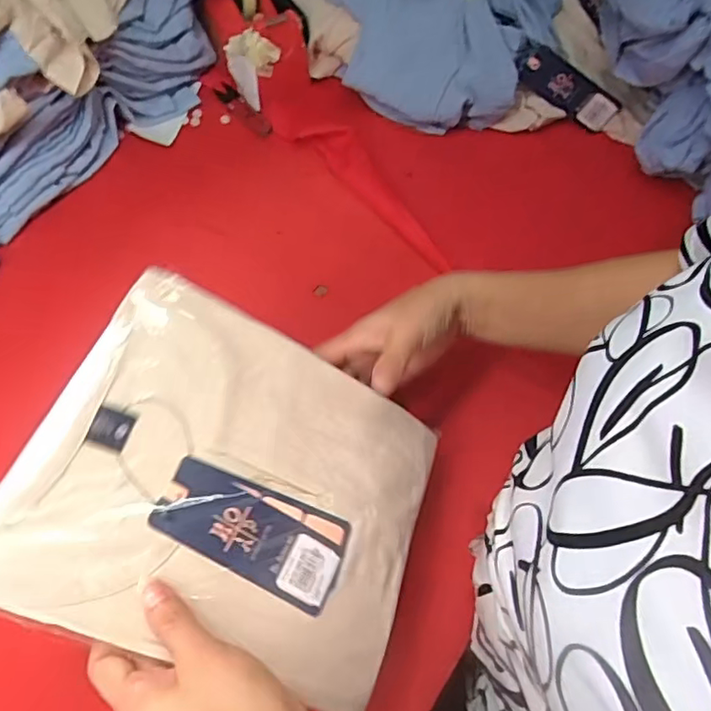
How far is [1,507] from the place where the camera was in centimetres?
30.1

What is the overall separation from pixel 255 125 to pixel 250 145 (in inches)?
1.46

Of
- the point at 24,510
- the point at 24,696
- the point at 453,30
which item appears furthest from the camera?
the point at 453,30

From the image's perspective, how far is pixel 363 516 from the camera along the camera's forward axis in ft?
1.280

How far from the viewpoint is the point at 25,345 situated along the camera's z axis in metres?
0.559

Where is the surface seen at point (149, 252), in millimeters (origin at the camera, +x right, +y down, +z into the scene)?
(-206, -103, 579)

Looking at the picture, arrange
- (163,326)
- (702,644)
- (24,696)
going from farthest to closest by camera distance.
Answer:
(24,696) > (163,326) > (702,644)

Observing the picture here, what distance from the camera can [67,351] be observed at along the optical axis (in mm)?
570

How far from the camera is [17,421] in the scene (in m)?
0.547

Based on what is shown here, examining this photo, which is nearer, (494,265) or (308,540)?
(308,540)

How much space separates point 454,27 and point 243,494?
53.8 cm

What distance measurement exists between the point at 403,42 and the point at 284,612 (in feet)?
1.839

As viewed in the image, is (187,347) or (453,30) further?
(453,30)

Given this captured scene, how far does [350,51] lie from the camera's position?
25.98 inches

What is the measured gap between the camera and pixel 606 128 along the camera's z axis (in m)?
0.668

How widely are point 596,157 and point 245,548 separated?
57.9 centimetres

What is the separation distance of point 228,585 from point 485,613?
0.183 meters

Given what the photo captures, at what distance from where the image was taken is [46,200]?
608mm

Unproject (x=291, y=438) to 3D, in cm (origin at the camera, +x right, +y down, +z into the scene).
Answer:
(-4.3, 5.6, 38.9)

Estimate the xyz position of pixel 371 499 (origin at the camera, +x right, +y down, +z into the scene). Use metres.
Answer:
(0.011, 0.100, 0.399)

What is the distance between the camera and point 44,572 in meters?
0.303

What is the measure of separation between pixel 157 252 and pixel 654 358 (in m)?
0.468

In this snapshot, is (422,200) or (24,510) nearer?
(24,510)
